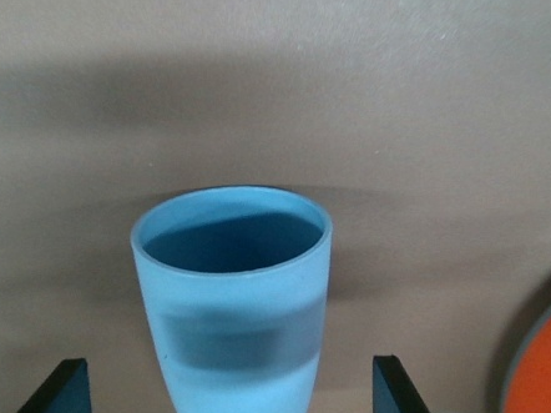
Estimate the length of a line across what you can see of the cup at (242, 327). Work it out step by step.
True size ≈ 6.6 cm
Edges: (150, 327), (322, 327)
Apparent size = 322 - 150 = 172 px
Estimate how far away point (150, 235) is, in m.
0.198
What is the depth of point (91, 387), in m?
0.244
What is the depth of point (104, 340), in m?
0.236
